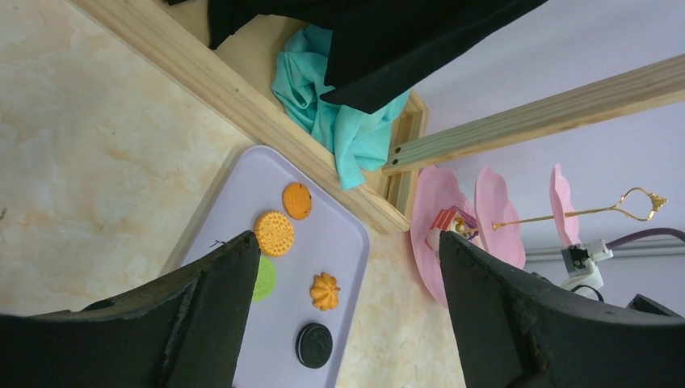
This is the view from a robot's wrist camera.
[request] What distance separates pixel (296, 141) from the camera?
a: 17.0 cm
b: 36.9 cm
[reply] b
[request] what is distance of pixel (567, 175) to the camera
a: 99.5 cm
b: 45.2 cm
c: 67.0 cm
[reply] c
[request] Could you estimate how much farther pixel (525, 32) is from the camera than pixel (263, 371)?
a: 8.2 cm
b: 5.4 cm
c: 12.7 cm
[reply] c
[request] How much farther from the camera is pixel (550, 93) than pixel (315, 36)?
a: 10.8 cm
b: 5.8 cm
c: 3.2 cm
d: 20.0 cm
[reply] a
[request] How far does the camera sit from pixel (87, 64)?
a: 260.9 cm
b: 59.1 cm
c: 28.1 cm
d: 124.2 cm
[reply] c
